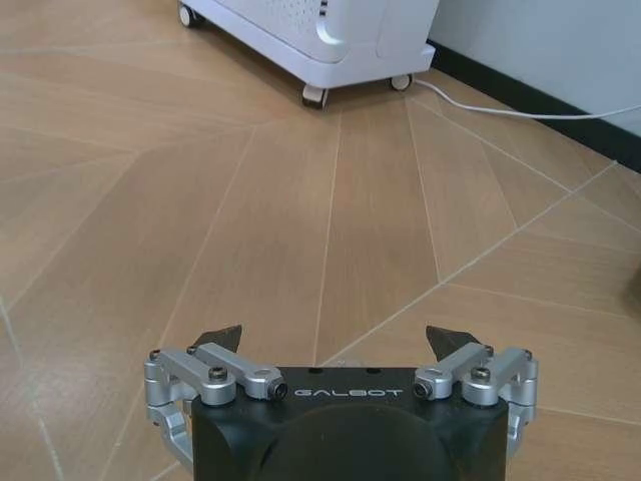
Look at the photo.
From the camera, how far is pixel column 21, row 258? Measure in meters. I'd say 0.402m.
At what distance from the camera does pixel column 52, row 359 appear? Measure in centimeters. 33.4cm or so.
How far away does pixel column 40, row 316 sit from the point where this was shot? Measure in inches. Close to 14.2in.
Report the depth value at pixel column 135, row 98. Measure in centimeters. Estimated at 67.5cm.
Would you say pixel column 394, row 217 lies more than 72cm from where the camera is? no
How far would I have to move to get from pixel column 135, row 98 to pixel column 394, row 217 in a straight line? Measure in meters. Around 0.488m, point to point.
